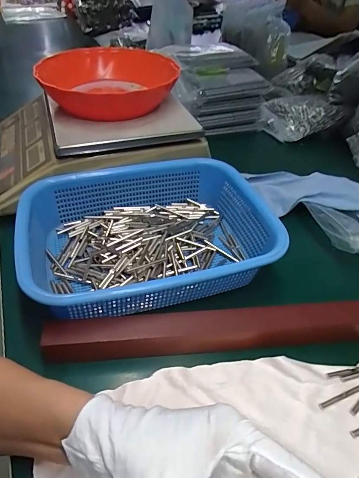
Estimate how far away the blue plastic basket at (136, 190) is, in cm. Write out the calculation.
Opposite edges: (14, 258), (281, 220)
Real span: about 33.2 cm
Span in pixels = sqrt((281 - 14)^2 + (258 - 220)^2) = 270 px
Focal length: about 320 px
Depth = focal length * real span / span in pixels = 320 * 33.2 / 270 = 39.3 cm
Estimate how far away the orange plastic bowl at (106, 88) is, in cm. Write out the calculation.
Opposite edges: (32, 74), (179, 74)
Real span: about 22.7 cm
Span in pixels = 179 - 32 = 147 px
Depth = focal length * real span / span in pixels = 320 * 22.7 / 147 = 49.4 cm
